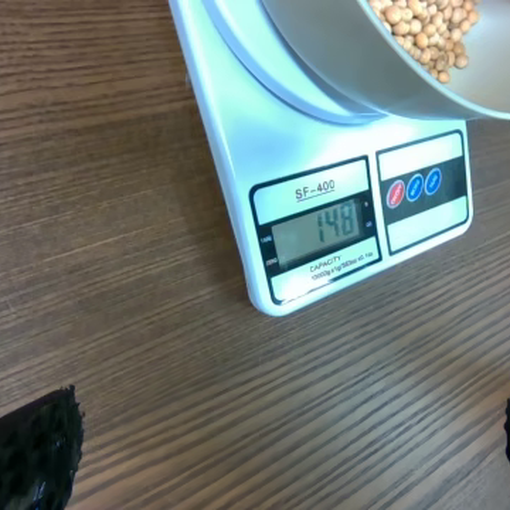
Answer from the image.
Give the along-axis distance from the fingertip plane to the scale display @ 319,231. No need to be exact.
That'd be 13 cm.
